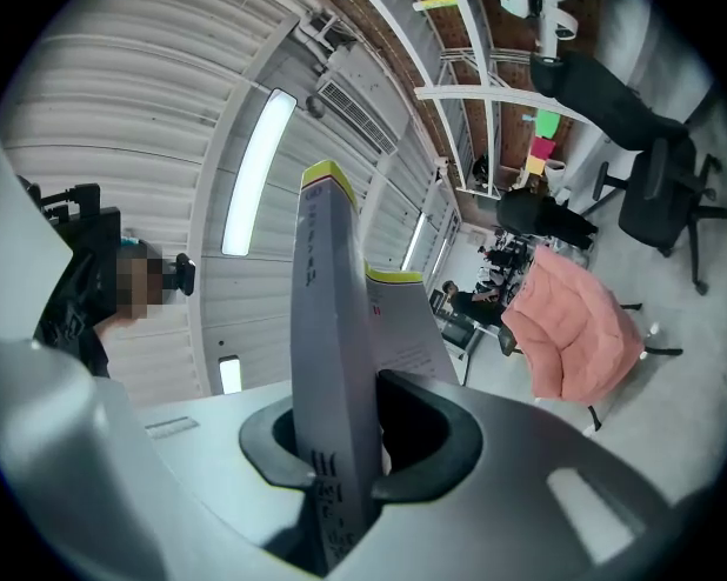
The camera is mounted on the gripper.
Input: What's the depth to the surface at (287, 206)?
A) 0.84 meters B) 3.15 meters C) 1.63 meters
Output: C) 1.63 meters
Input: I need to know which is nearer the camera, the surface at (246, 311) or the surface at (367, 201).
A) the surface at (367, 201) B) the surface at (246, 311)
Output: B) the surface at (246, 311)
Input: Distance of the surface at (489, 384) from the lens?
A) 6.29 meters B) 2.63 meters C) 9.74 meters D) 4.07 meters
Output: D) 4.07 meters
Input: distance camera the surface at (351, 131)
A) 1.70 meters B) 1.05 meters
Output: A) 1.70 meters
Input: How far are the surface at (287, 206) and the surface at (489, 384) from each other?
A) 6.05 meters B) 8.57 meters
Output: A) 6.05 meters
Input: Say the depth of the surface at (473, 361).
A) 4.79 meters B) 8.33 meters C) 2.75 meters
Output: A) 4.79 meters
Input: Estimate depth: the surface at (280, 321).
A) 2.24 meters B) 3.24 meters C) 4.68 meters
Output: A) 2.24 meters
